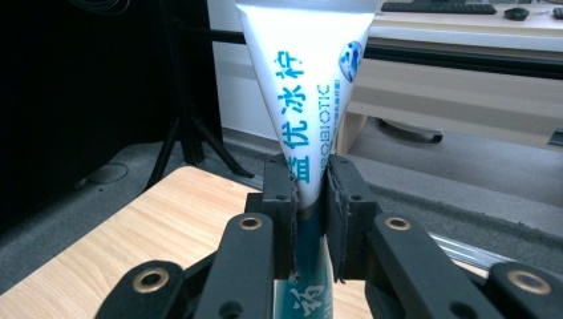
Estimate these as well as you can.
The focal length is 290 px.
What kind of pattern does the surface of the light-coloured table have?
Wood grain

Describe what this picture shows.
A black gripper holds a white and teal tube upright over a wooden tabletop, with a desk, a black stand and grey carpet in the background.

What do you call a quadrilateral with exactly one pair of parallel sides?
A trapezoid (or trapezium)

How far back from the lens is the white toothpaste tube at (306, 85), in m?
0.08 m

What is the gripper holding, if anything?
The gripper is holding a white and teal tube with Chinese characters on it.

Please estimate how far the white toothpaste tube at (306, 85) lies from the surface at (24, 158). Give it in m.
1.44 m

